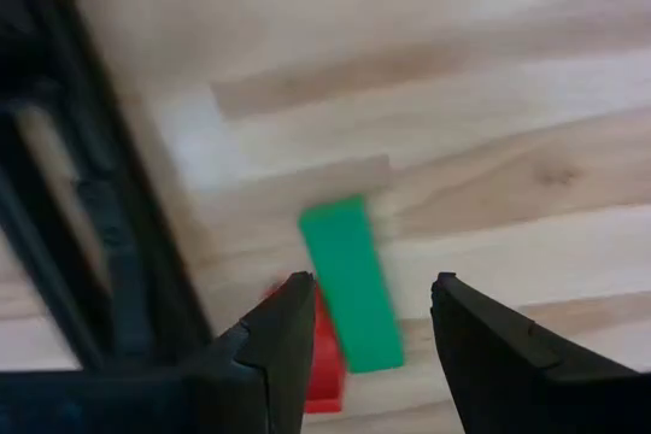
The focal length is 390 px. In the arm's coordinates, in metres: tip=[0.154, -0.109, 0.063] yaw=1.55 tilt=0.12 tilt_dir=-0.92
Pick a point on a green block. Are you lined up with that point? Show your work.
Green block: pixel (351, 281)
Going straight down, the gripper lands at: (376, 195)
Gap right in the picture ≈ -0.010 m
Gap up in the picture ≈ -0.036 m
Picture right, in the arm's axes = (cos(yaw), sin(yaw)) = (cos(1.55), sin(1.55)) = (0.021, 1.000)
Picture up, in the arm's axes = (-sin(yaw), cos(yaw)) = (-1.000, 0.021)
Move = gap right * picture right + gap up * picture up = -0.010 * (0.021, 1.000) + (-0.036) * (-1.000, 0.021) = (0.036, -0.011) m
New position = tip + move = (0.154, -0.109) + (0.036, -0.011) = (0.190, -0.120) m
Distance to move = sqrt(0.036^2 + (-0.011)^2) = 0.038 m
Lined up (within 0.02 m)? 0.038 >= 0.02, so no
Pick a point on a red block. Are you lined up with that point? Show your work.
Red block: pixel (323, 350)
Going straight down, the gripper lands at: (376, 195)
Gap right in the picture ≈ -0.023 m
Gap up in the picture ≈ -0.077 m
Picture right, in the arm's axes = (cos(yaw), sin(yaw)) = (cos(1.55), sin(1.55)) = (0.021, 1.000)
Picture up, in the arm's axes = (-sin(yaw), cos(yaw)) = (-1.000, 0.021)
Move = gap right * picture right + gap up * picture up = -0.023 * (0.021, 1.000) + (-0.077) * (-1.000, 0.021) = (0.077, -0.025) m
New position = tip + move = (0.154, -0.109) + (0.077, -0.025) = (0.231, -0.134) m
Distance to move = sqrt(0.077^2 + (-0.025)^2) = 0.081 m
Lined up (within 0.02 m)? 0.081 >= 0.02, so no
